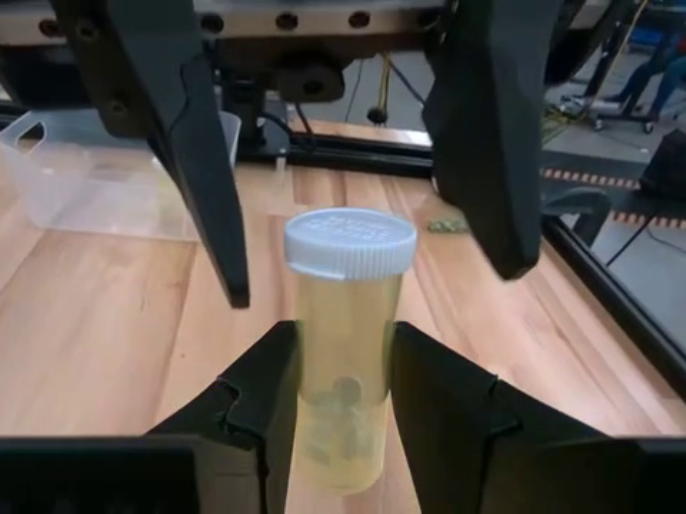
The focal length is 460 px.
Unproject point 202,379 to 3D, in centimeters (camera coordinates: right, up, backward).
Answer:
(-9.4, -8.2, -30.2)

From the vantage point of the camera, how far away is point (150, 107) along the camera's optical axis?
95 millimetres

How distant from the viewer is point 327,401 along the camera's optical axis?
0.329 feet

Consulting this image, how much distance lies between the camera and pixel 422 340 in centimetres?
9.5

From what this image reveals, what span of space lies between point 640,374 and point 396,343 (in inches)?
14.98

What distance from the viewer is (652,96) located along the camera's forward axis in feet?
13.478

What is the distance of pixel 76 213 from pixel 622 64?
15.853 ft

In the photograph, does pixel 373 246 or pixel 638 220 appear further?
pixel 638 220

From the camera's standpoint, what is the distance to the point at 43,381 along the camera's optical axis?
27.5cm

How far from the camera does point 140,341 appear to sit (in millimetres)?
317

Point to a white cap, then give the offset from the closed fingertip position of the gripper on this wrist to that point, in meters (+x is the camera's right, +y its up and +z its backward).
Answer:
[350, 246], offset (0.000, 0.021, 0.023)

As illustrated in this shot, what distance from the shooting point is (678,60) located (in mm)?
3896

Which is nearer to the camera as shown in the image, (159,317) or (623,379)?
(159,317)

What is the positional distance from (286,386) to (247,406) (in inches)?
0.54

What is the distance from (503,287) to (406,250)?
0.395m

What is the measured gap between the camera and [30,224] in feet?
1.317

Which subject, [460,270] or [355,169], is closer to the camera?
[460,270]

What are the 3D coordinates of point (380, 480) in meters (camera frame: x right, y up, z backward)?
(0.022, -0.131, -0.271)
